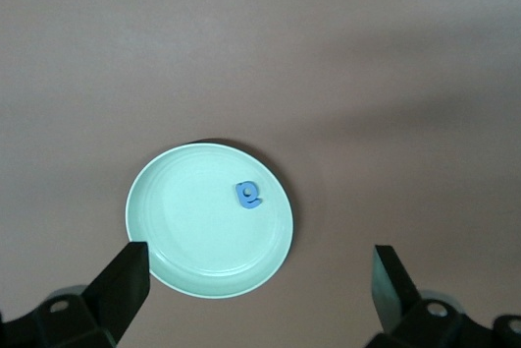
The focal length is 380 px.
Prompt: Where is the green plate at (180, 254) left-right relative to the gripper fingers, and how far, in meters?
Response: I'd say 0.12 m to the left.

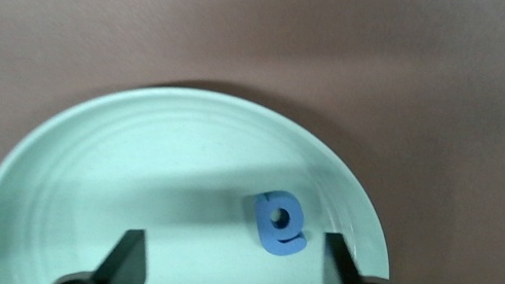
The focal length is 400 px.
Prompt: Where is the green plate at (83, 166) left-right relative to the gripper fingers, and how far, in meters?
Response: I'd say 0.08 m to the left.

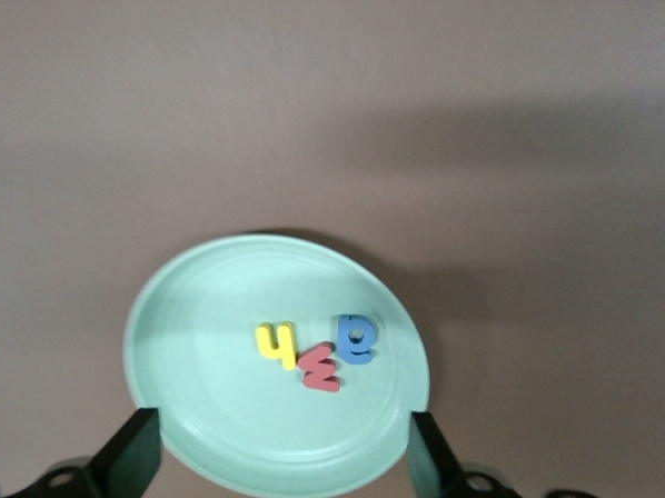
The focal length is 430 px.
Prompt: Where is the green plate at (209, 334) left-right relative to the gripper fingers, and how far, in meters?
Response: I'd say 0.06 m to the left.

